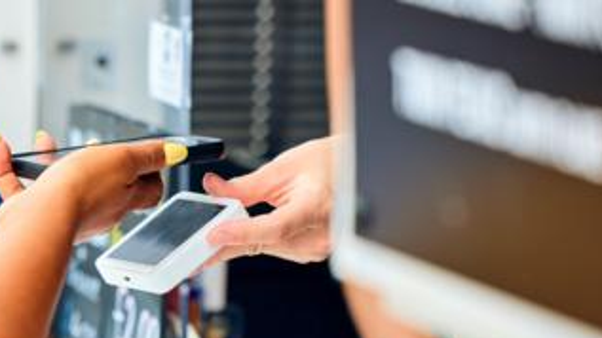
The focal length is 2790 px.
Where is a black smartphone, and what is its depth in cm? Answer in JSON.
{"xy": [188, 141], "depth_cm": 211.3}
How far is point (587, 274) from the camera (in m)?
1.49
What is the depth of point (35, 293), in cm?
182.2
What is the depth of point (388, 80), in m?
1.59
